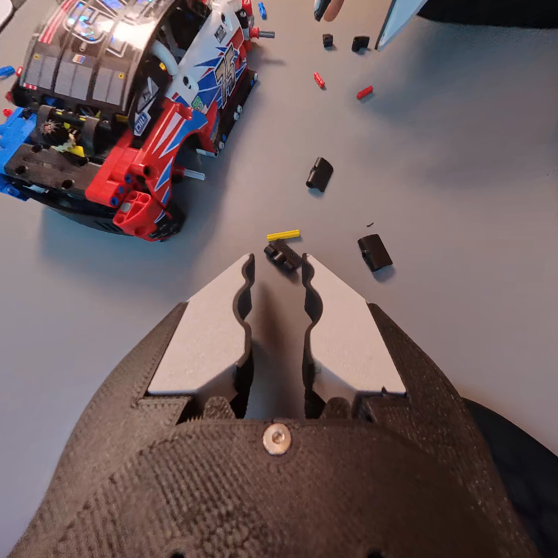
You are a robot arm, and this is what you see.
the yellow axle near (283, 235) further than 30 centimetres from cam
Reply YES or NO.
NO

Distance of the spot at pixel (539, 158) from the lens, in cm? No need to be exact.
about 18 centimetres

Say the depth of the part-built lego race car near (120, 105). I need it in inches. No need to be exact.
about 5 inches

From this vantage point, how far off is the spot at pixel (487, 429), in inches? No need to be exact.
about 5 inches

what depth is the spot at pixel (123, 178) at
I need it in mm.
about 134 millimetres

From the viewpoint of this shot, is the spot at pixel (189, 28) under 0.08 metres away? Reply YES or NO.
NO

